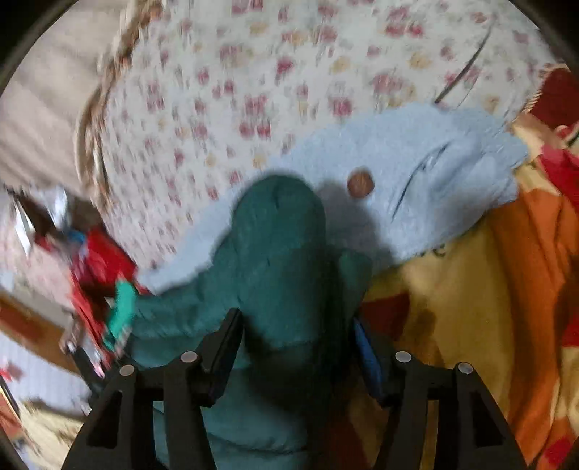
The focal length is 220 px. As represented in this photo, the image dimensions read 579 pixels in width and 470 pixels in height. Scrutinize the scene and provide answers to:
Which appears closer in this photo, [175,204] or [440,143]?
[440,143]

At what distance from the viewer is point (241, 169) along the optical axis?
1.067 ft

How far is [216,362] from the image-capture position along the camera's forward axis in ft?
0.243

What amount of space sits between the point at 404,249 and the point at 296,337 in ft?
0.366

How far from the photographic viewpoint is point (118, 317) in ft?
1.870

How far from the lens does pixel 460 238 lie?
0.450 feet

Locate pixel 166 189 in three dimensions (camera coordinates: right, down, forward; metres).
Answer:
(-0.283, -0.150, 0.432)

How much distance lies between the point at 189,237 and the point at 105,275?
0.563 meters

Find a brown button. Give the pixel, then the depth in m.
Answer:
[360, 184], 0.197 m

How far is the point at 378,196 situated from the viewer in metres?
0.182

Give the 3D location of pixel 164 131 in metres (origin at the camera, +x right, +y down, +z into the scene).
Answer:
(-0.251, -0.245, 0.336)

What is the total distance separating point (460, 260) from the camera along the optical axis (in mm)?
132

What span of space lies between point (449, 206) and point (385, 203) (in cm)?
5.7

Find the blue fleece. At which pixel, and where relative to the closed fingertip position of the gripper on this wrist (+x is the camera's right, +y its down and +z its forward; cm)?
[415, 173], offset (10.3, -10.6, 2.8)

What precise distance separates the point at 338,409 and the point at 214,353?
0.094 m

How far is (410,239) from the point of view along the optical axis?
0.153 metres

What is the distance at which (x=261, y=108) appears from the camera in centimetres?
26.5

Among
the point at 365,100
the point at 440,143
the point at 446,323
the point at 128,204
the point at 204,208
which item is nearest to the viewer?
the point at 446,323

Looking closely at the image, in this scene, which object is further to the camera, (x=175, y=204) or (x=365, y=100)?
(x=175, y=204)

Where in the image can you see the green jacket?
(271,253)
